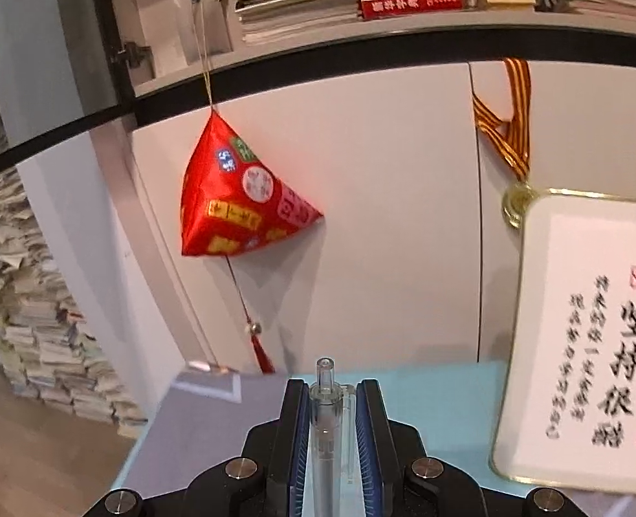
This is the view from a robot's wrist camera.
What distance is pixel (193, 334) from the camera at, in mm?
around 750 millimetres

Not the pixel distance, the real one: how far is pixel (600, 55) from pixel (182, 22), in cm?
around 60.0 centimetres

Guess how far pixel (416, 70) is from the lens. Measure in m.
around 0.454 metres

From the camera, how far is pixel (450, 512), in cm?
around 6.1 centimetres

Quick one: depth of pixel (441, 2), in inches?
around 16.5 inches

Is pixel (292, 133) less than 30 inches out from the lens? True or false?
true

